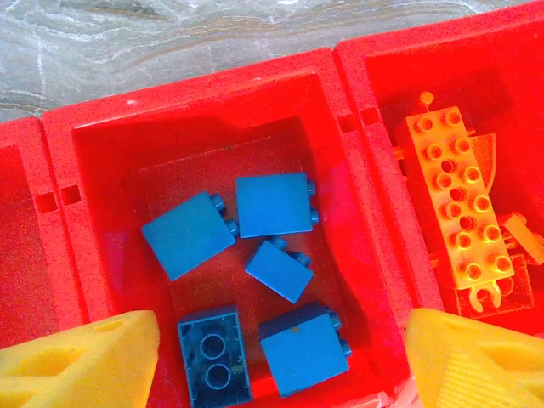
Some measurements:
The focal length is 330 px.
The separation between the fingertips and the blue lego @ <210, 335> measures 9.2 centimeters.
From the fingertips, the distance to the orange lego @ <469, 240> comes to 12.6 centimeters.
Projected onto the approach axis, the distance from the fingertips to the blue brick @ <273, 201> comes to 9.1 centimeters.
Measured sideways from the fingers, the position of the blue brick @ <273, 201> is 0.4 centimeters left.
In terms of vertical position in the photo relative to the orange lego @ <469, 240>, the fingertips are further down.
